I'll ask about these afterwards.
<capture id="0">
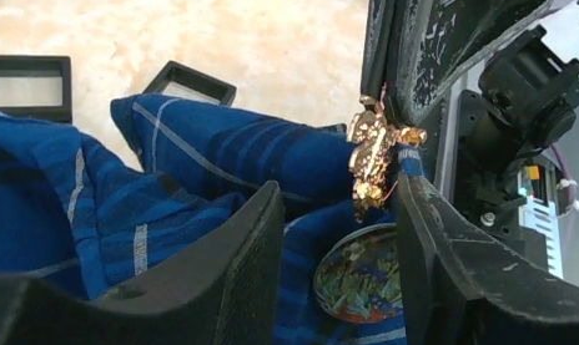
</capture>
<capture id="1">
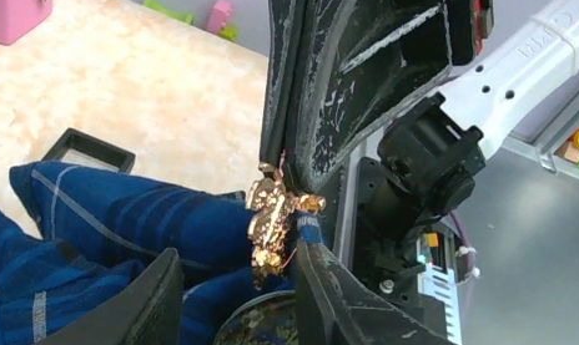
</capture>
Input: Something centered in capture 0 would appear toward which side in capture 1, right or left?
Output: left
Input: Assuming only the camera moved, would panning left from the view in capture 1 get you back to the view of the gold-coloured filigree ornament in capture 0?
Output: yes
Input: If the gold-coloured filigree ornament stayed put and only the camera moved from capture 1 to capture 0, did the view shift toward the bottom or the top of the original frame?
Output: the bottom
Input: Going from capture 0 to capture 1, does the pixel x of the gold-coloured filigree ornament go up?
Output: no
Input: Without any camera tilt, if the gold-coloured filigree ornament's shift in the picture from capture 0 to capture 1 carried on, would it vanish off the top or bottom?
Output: bottom
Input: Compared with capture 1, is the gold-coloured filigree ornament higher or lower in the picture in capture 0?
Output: higher
